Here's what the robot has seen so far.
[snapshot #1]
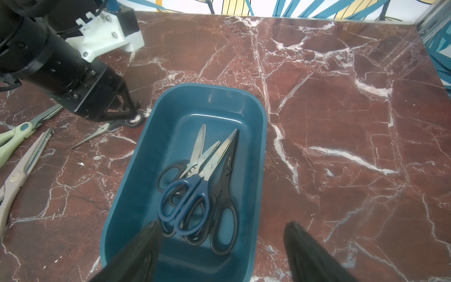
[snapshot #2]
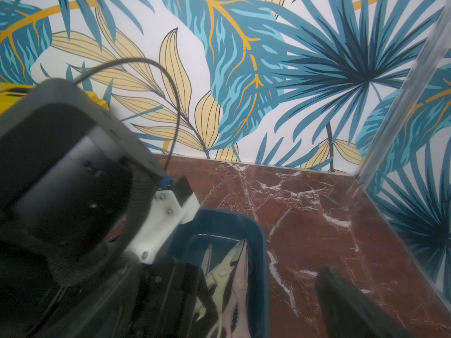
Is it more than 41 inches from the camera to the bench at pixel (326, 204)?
no
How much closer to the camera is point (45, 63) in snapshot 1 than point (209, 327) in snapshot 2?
1.5 inches
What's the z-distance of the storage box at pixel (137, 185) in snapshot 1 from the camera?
around 8.3 inches
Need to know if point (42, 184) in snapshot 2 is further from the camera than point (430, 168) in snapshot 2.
no
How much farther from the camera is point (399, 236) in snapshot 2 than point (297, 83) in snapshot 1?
7.7 inches
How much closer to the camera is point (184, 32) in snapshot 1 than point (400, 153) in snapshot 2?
5.4 inches
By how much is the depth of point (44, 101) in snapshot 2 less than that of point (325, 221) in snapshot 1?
6.0 inches
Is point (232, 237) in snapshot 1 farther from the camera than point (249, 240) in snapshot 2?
no
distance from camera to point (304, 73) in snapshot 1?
around 12.9 inches
